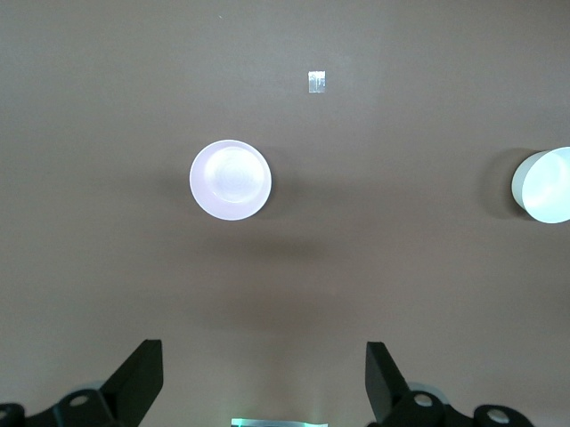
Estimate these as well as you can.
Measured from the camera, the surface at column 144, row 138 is 53.0 centimetres away.
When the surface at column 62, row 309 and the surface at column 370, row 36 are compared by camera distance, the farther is the surface at column 62, row 309.
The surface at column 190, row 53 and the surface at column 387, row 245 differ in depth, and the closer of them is the surface at column 190, row 53.
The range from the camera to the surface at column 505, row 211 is 58.1 centimetres.
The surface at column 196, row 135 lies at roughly 53.1 centimetres from the camera.
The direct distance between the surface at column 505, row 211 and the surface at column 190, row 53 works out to 56.5 centimetres.
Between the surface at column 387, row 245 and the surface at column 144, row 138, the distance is 43.2 centimetres.
